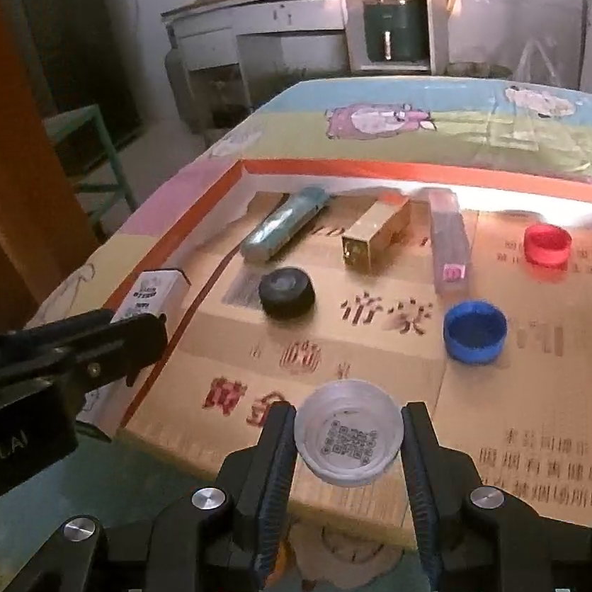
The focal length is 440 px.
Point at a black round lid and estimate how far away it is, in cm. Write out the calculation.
Pixel: (287, 294)
Edge pixels: (261, 300), (311, 285)
Size in pixels = √((311 - 261)² + (300 - 285)²) = 52 px
Actual size ≈ 2.9 cm
Distance from the camera = focal length · actual size / size in pixels = 440 · 2.9 / 52 = 24.5 cm
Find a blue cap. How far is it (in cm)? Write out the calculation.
Pixel: (475, 326)
Edge pixels: (443, 331), (506, 331)
Size in pixels = 506 - 443 = 63 px
Actual size ≈ 3.0 cm
Distance from the camera = focal length · actual size / size in pixels = 440 · 3.0 / 63 = 21.0 cm
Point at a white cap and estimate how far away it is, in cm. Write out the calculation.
Pixel: (350, 425)
Edge pixels: (311, 469), (387, 393)
Size in pixels = √((387 - 311)² + (469 - 393)²) = 107 px
Actual size ≈ 3.1 cm
Distance from the camera = focal length · actual size / size in pixels = 440 · 3.1 / 107 = 12.7 cm
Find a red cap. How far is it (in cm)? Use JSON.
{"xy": [546, 243], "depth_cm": 24.6}
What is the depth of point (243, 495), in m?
0.081
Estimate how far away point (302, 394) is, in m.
0.203
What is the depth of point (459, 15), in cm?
161.0
